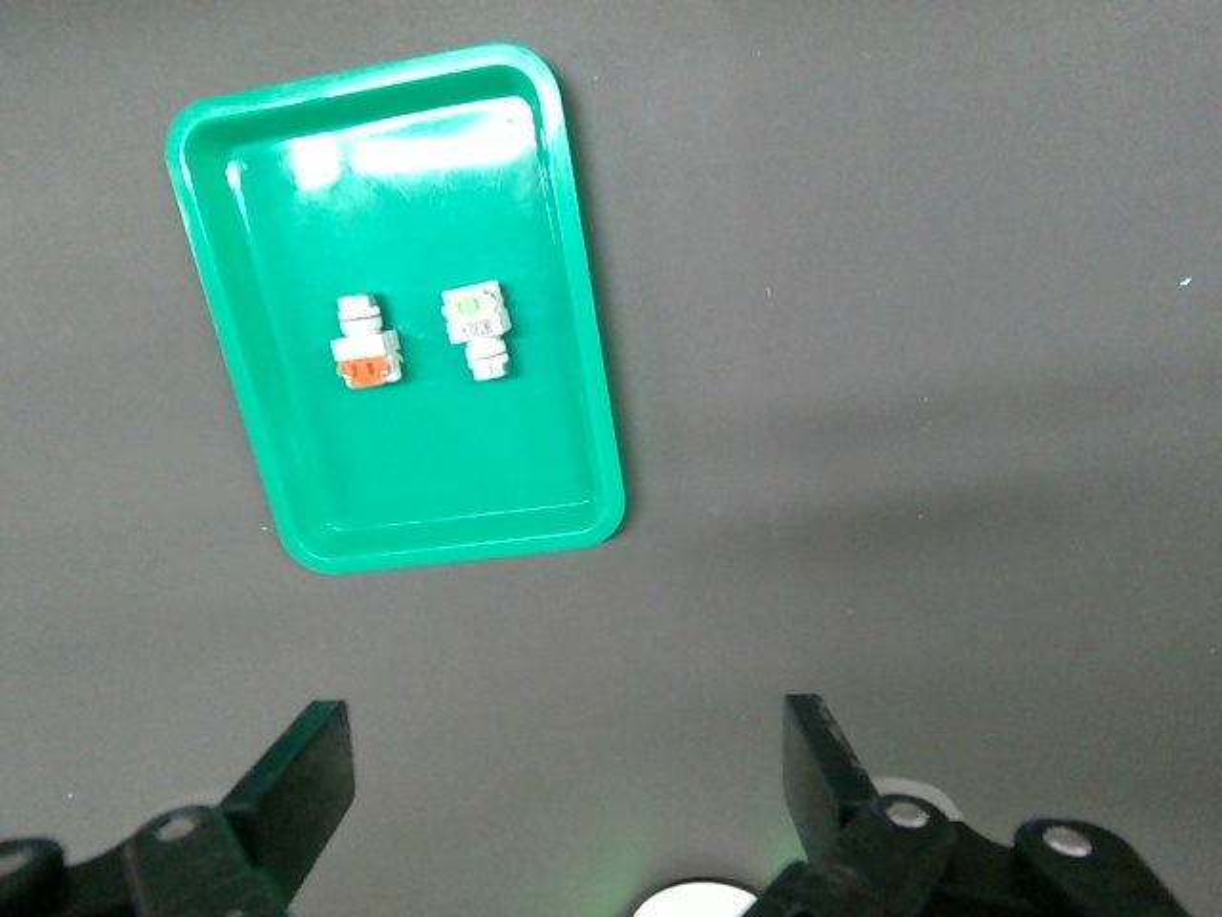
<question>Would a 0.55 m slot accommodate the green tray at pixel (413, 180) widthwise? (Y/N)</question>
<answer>Y</answer>
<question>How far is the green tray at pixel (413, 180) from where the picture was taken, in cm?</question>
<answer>49.5 cm</answer>
